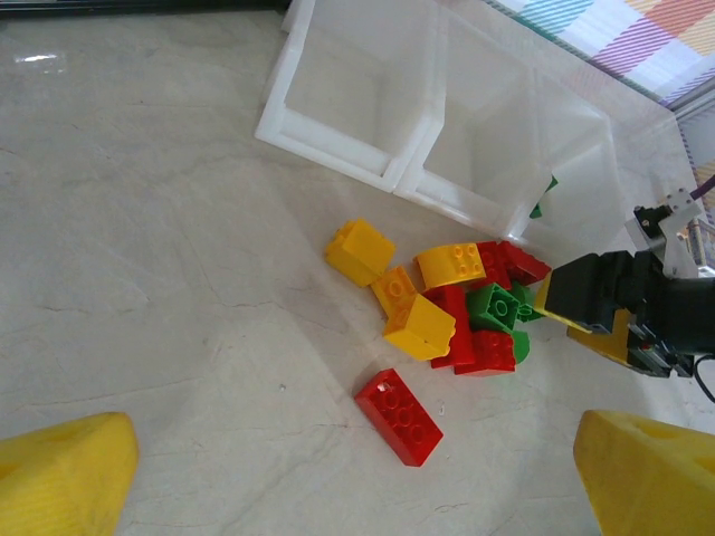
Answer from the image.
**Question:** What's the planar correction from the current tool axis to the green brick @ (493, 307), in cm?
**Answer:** right: 11.9 centimetres / down: 11.7 centimetres

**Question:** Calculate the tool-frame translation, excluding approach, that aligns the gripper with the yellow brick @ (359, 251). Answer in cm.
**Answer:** right: 0.6 centimetres / down: 5.9 centimetres

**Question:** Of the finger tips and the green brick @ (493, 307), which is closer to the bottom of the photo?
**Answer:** the finger tips

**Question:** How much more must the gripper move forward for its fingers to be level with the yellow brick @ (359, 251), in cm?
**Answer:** about 23.2 centimetres

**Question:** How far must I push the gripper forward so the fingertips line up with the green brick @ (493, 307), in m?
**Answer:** about 0.247 metres

